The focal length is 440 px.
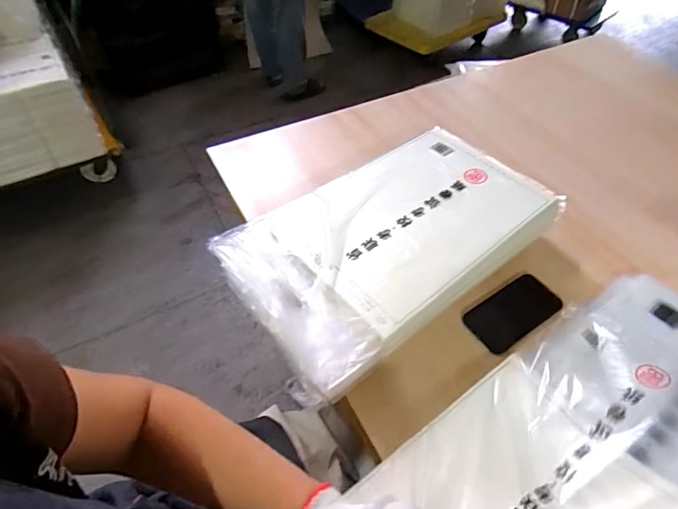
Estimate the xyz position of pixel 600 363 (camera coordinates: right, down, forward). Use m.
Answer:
(0.338, 0.140, 0.544)

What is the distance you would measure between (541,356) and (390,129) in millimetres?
624

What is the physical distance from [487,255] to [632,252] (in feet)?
1.04

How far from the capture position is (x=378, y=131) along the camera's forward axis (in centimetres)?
101.3

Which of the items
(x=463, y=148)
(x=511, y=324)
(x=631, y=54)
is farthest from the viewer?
(x=631, y=54)

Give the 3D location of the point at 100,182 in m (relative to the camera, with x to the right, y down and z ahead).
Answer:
(-1.128, -0.344, 2.226)

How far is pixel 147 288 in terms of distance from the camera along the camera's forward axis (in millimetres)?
1861

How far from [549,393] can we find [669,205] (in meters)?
0.48

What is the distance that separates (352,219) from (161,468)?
15.50 inches

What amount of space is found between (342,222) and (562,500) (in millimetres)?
437

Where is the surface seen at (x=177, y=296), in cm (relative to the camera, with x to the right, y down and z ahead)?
(-62.7, 16.3, 180.2)

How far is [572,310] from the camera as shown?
0.63 m

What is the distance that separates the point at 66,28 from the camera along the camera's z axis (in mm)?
2151

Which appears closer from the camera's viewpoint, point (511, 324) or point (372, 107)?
point (511, 324)

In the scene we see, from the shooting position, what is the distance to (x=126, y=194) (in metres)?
2.22

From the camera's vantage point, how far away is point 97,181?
2209mm

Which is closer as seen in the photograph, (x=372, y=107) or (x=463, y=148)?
(x=463, y=148)

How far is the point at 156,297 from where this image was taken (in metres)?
1.82

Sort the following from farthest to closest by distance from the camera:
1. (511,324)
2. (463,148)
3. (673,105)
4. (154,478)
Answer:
(673,105) → (463,148) → (511,324) → (154,478)

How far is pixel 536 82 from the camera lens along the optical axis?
103.5cm

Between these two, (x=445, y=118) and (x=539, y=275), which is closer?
(x=539, y=275)

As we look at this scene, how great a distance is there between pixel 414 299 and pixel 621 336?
29.4 cm

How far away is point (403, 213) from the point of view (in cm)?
66.8
